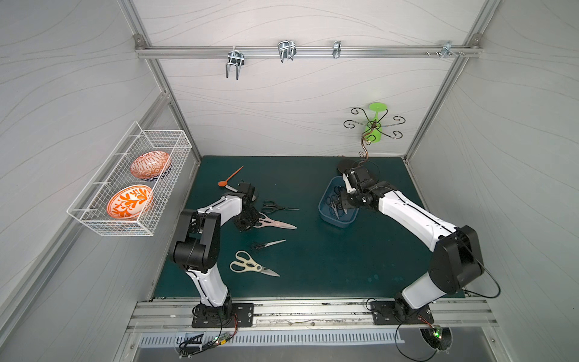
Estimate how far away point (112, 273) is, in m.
0.679
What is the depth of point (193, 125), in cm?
109.2
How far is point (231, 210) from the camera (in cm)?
65.1
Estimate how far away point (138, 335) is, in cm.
71.8
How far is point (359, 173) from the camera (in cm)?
68.6
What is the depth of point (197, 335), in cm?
73.4
